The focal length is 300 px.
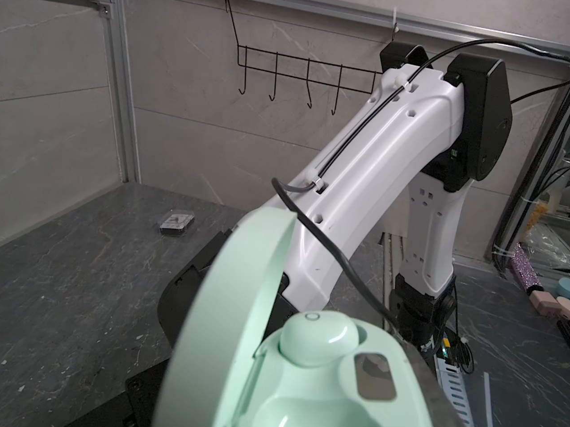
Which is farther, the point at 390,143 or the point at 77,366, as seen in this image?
the point at 77,366

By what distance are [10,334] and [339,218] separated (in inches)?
20.87

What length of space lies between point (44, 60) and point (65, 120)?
0.117m

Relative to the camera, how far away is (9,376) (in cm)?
44.4

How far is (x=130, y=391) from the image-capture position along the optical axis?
19.3 centimetres

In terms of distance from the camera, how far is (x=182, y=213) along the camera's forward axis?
74.9 cm

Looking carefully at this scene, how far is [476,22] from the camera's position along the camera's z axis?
1.731 feet

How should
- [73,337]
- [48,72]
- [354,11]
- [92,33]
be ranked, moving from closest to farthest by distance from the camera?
1. [73,337]
2. [354,11]
3. [48,72]
4. [92,33]

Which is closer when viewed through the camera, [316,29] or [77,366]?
[77,366]

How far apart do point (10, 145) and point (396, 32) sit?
0.770 meters

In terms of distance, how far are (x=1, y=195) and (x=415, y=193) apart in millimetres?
751

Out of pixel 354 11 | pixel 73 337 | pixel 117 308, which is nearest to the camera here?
pixel 73 337

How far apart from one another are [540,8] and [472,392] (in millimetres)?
733

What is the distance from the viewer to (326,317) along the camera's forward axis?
0.271ft

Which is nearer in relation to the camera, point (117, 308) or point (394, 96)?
point (394, 96)

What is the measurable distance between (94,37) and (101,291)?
21.15 inches

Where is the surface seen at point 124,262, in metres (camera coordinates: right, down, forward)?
(-0.292, 0.082, 0.627)

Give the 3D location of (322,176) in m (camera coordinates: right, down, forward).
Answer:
(0.026, -0.024, 0.198)

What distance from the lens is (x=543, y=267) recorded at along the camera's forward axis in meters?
0.713

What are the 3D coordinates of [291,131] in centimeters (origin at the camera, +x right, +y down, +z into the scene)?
(2.2, -19.5, 75.0)

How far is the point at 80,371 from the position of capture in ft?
1.482

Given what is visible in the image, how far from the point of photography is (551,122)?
55.3 centimetres

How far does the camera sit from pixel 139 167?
0.940 meters
